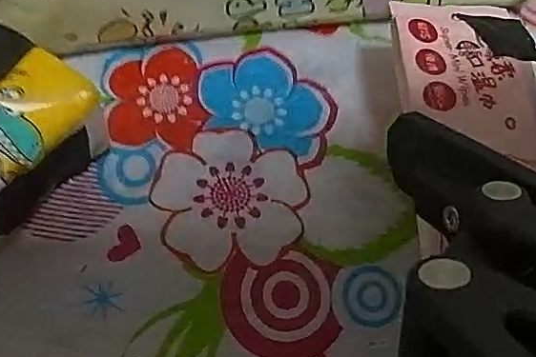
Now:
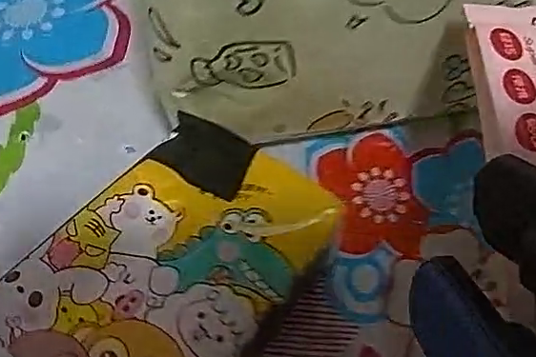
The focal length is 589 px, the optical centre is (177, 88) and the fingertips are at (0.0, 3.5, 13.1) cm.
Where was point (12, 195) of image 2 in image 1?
out of view
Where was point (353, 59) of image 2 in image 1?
out of view
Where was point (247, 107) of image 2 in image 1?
[35, 14]
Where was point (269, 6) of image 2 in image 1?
out of view
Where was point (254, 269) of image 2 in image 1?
[6, 135]
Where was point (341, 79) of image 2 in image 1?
out of view
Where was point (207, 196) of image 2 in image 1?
out of view
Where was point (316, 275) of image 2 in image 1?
[87, 160]
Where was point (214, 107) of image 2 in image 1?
[9, 14]
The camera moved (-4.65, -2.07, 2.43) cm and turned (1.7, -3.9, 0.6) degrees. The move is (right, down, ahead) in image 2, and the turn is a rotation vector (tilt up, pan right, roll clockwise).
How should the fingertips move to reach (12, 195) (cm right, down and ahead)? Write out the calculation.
Match in image 1: out of view, so can't triangulate
Estimated depth ~ 16.0 cm
Right of the camera ~ -4.6 cm
Down from the camera ~ 3.0 cm
From the fingertips = (right, down, depth) - fingertips = (-4.6, 3.0, 16.0) - (0.0, 3.5, 13.1) = (-4.6, -0.5, 2.9) cm
Between the fingers? no
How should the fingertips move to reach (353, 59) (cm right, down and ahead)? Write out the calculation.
Match in image 1: out of view, so can't triangulate
Estimated depth ~ 13.2 cm
Right of the camera ~ 4.1 cm
Down from the camera ~ -0.7 cm
From the fingertips = (right, down, depth) - fingertips = (4.1, -0.7, 13.2) - (0.0, 3.5, 13.1) = (4.1, -4.2, 0.1) cm
Between the fingers? no
